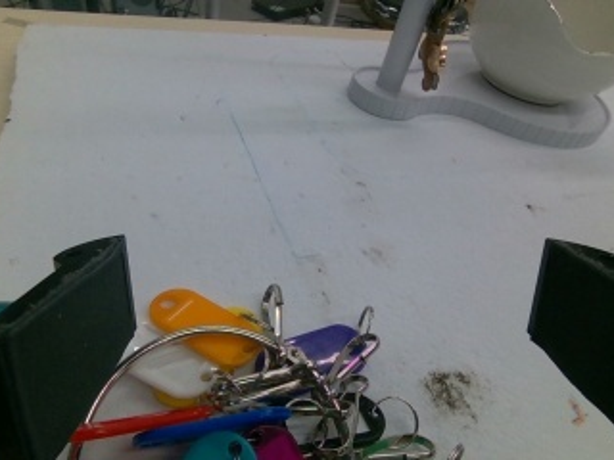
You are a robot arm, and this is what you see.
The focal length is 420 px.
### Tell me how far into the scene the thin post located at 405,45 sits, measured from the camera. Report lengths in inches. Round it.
Around 12 in.

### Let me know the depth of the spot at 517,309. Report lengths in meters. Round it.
Around 0.21 m.

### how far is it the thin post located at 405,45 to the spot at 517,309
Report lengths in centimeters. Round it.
Around 20 cm.

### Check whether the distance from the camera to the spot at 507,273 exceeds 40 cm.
No.

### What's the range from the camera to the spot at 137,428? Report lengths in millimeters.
Around 125 mm.

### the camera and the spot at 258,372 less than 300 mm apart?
Yes.

